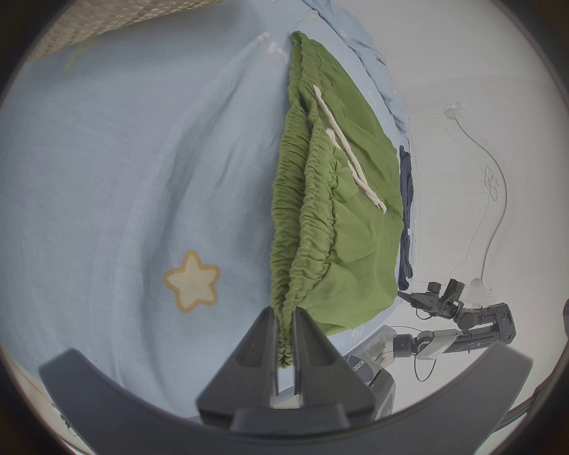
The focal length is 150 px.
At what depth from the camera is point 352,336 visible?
23.3cm

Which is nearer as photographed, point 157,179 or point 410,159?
point 157,179

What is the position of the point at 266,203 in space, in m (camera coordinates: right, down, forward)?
(-0.014, -0.019, 0.119)

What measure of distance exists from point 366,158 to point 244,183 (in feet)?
0.585

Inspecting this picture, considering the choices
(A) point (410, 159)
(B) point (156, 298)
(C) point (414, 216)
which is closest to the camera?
(B) point (156, 298)

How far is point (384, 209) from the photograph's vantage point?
0.250 metres

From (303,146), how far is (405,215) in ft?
2.042

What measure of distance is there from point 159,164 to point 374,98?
631mm

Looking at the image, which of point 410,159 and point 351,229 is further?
point 410,159

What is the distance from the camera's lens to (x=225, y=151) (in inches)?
3.79

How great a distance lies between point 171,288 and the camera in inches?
2.94

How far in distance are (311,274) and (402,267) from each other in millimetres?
616

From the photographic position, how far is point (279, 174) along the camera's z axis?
0.102m

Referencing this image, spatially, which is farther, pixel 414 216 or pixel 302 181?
pixel 414 216

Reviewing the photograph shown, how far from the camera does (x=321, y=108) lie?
129 mm

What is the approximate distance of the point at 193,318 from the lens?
8.2 cm

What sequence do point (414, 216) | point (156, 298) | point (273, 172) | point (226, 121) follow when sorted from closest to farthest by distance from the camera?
point (156, 298) < point (226, 121) < point (273, 172) < point (414, 216)

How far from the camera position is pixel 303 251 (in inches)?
3.39

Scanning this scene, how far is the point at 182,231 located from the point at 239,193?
4.6cm

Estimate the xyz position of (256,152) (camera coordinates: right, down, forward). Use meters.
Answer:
(-0.022, -0.059, 0.113)

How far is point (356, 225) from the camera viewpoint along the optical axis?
108 mm

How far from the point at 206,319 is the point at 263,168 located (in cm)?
11.8

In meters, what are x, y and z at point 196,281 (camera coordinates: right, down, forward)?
(-0.055, 0.033, 0.085)
